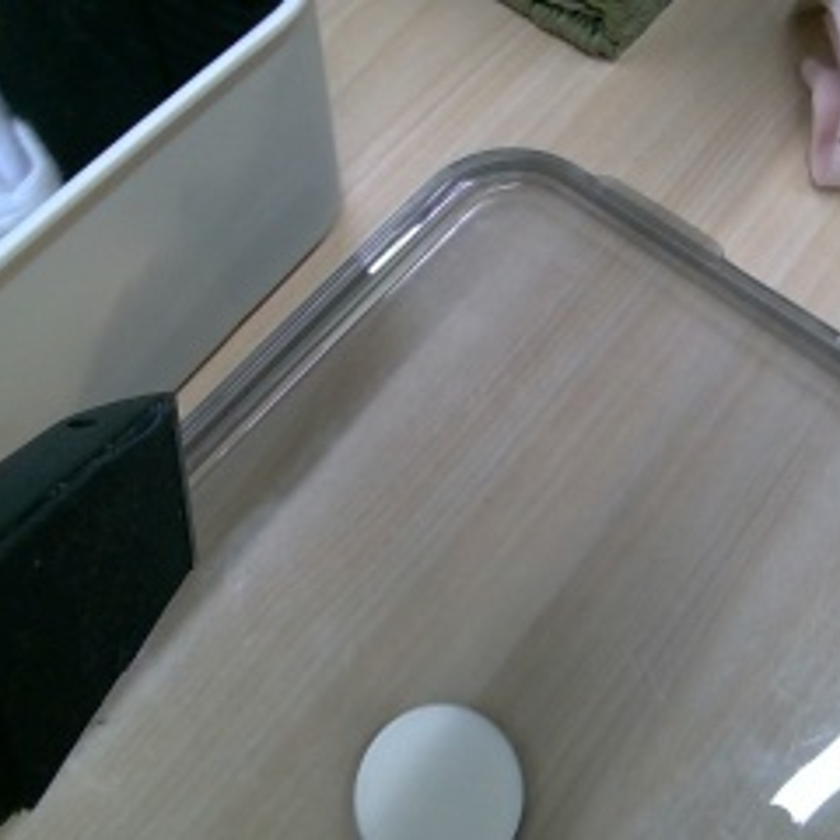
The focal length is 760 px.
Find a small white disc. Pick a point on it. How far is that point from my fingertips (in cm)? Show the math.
Where the fingertips would meet: pixel (574, 434), depth ≈ 11.2 cm
Small white disc: pixel (439, 792), depth ≈ 16.0 cm
Ahead = object depth - fingertip depth = 16.0 - 11.2 = 4.8 cm
Right of the fingertips ≈ -2.4 cm
Down from the fingertips ≈ 7.6 cm
Total distance = sqrt(ahead^2 + right^2 + down^2) = sqrt(4.8^2 + (-2.4)^2 + 7.6^2) = 9.3 cm
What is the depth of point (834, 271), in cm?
21.5
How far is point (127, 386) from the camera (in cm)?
17.3
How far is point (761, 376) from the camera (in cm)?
20.2
